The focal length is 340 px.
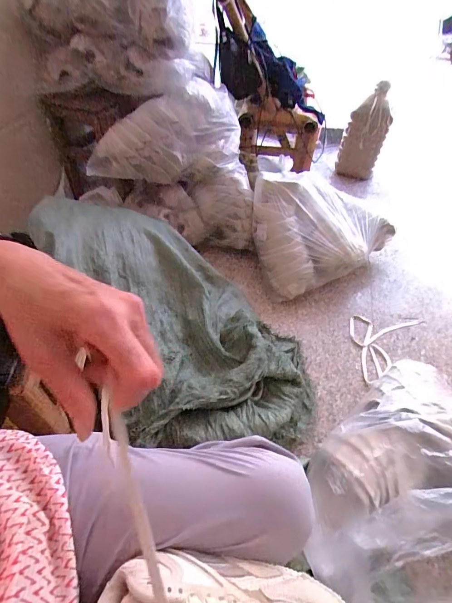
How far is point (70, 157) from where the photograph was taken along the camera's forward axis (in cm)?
112.2

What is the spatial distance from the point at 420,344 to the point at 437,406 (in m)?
0.368

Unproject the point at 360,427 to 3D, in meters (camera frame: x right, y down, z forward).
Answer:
(0.266, 0.251, 0.677)

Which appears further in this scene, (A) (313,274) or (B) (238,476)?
(A) (313,274)

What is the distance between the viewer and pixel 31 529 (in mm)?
294

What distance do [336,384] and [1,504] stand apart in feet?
2.607

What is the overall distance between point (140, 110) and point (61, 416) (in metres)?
0.732

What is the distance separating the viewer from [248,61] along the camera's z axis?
113.3cm

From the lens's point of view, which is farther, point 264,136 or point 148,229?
point 264,136

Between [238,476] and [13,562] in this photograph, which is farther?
[238,476]

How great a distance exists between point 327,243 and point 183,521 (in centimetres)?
93.3

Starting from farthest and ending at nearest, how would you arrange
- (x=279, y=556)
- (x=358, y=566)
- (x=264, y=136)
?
(x=264, y=136) > (x=358, y=566) > (x=279, y=556)

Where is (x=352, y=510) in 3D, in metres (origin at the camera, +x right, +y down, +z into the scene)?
(0.223, 0.367, 0.601)

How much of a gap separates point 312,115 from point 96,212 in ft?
3.267

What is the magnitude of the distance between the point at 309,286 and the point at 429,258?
2.884 ft

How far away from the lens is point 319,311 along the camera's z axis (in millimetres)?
1096

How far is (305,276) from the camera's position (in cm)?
104.1

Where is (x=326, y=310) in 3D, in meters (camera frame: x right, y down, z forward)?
(0.325, 0.030, 1.097)

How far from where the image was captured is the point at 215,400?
2.497 feet

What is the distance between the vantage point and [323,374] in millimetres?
931

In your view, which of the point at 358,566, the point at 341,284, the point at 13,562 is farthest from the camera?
the point at 341,284

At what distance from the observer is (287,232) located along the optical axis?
105.6 centimetres

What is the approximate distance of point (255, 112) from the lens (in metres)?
1.329
